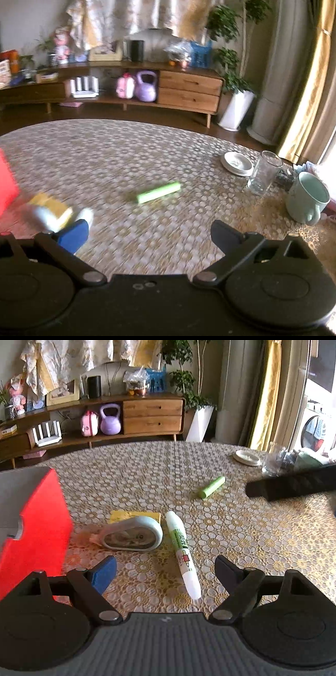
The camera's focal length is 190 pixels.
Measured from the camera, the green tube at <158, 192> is 0.3 metres away.
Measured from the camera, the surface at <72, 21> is 1.2 metres away.
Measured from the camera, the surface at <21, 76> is 1.5 metres away.
